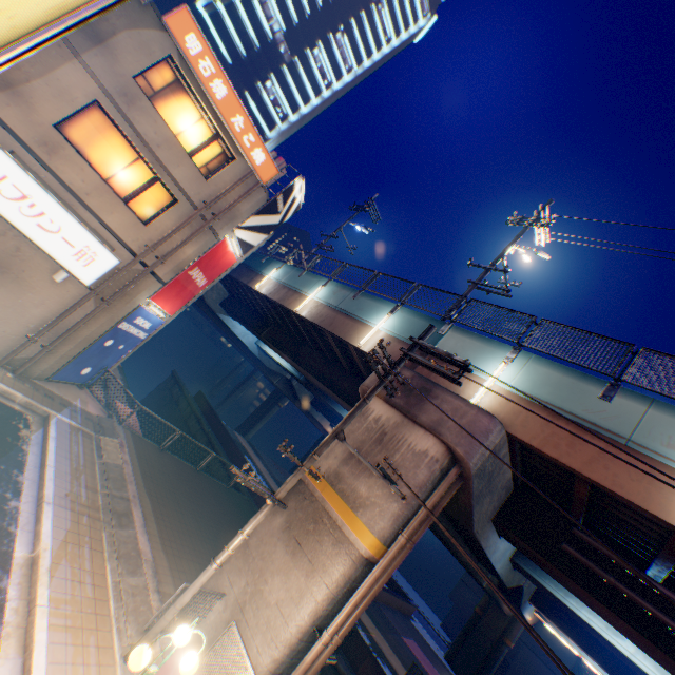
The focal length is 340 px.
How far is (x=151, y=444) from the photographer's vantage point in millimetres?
15688

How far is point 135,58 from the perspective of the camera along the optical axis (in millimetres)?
11156

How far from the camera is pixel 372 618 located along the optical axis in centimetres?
2153

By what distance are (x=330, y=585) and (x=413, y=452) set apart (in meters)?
3.62

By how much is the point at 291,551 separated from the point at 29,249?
12.6 metres

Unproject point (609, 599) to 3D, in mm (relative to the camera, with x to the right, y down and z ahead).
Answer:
(6878, 6637, 8547)

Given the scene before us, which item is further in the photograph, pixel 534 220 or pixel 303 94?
pixel 303 94

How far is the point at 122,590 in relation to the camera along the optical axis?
26.5 feet

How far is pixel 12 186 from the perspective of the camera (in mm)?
10320

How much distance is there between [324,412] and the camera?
38375 mm

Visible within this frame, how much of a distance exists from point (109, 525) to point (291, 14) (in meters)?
50.5

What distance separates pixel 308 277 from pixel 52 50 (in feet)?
40.6

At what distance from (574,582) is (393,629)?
19960mm

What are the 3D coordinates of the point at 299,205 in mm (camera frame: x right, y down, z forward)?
(-2087, -7176, 18297)

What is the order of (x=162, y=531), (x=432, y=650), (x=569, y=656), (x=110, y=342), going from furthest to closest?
(x=569, y=656)
(x=432, y=650)
(x=110, y=342)
(x=162, y=531)

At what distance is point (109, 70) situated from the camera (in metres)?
10.9

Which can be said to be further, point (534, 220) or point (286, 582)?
point (534, 220)

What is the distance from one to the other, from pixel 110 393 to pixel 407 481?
593 inches

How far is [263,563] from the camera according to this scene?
28.6 ft

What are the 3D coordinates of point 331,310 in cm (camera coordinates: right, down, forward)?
(-27, -127, 1595)

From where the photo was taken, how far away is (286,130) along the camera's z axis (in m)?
41.9

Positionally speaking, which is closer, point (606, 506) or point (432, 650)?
point (606, 506)

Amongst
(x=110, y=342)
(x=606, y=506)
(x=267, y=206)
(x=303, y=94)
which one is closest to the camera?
(x=606, y=506)
